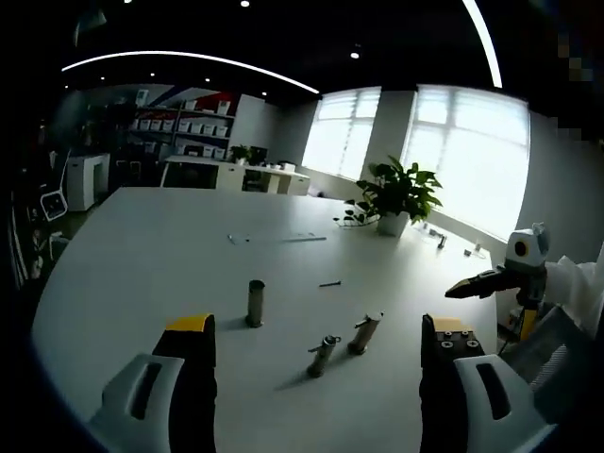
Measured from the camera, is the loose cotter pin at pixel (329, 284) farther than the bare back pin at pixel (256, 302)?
yes
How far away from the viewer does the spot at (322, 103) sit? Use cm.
Around 390.7 cm.
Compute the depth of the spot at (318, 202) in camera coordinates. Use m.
Close to 1.221 m.
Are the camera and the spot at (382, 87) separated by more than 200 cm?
yes
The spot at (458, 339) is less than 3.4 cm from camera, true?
no
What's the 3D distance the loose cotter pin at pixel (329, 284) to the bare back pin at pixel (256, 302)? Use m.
They're about 0.188 m apart.
